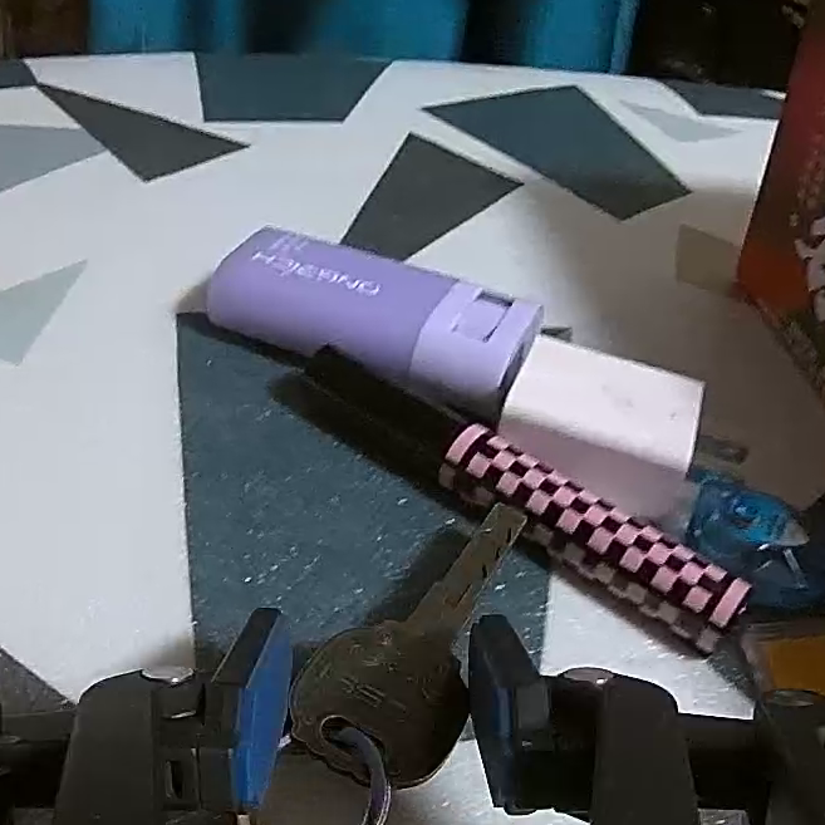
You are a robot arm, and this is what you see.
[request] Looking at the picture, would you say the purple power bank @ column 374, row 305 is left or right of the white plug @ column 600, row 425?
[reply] Left
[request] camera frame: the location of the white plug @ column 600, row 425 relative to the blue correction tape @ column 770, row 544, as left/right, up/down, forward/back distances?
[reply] Left: 3.8 cm, up: 2.8 cm, forward: 1.9 cm
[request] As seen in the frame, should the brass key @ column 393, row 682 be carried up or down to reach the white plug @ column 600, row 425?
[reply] Up
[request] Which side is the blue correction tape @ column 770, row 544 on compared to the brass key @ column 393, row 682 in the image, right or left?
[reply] Right
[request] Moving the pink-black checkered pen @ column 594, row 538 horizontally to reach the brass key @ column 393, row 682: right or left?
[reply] Left
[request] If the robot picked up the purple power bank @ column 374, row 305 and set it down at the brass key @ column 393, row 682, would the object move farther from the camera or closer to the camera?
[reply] Closer
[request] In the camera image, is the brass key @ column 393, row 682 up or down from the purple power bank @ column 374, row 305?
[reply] Down
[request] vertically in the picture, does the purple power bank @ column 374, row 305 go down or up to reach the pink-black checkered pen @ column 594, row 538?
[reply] Down
